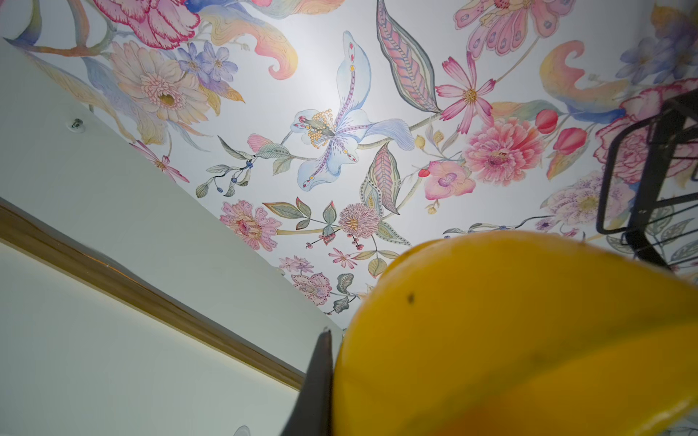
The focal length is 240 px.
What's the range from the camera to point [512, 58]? 0.312 meters or so.
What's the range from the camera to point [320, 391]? 0.065 meters or so.
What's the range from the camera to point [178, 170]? 0.514 meters or so.
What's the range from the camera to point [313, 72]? 0.355 meters or so.
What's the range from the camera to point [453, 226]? 0.509 meters or so.
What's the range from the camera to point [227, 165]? 0.489 meters or so.
